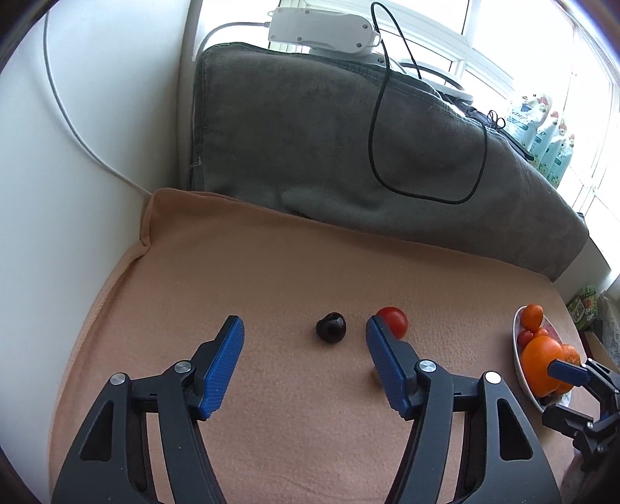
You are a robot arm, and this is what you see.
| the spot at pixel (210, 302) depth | 19.0 cm |
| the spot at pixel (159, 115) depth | 17.9 cm |
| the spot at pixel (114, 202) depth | 15.4 cm |
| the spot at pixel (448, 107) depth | 18.3 cm |
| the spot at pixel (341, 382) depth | 16.6 cm |
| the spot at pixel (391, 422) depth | 14.4 cm |
